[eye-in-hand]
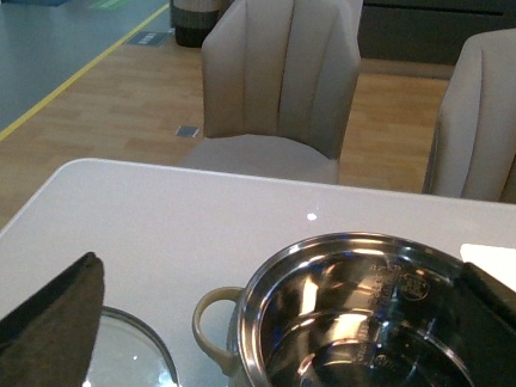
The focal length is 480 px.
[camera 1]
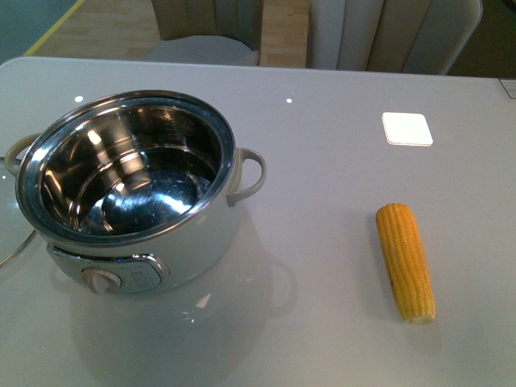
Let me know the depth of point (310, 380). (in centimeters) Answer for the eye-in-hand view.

~44.1 cm

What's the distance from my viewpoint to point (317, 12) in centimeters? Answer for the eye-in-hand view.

~136.7 cm

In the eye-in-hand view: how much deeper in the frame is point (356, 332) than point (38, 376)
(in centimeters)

~39.3 cm

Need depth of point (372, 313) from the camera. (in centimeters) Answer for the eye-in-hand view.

~46.3 cm

